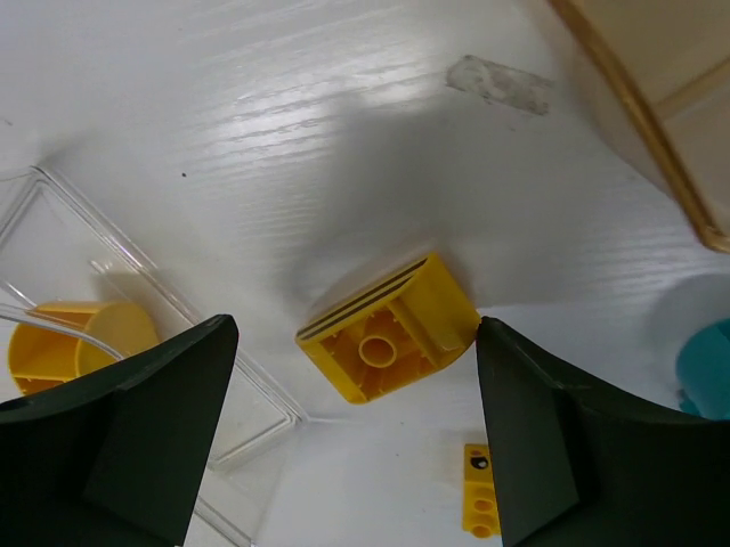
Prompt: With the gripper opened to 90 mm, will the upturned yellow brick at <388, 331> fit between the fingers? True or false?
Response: True.

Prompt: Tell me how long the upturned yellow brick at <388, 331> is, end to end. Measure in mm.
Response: About 59 mm.

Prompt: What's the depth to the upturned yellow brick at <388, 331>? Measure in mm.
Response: About 149 mm.

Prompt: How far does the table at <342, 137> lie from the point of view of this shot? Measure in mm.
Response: About 144 mm.

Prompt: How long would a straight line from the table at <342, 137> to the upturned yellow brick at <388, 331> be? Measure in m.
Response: About 0.065 m.

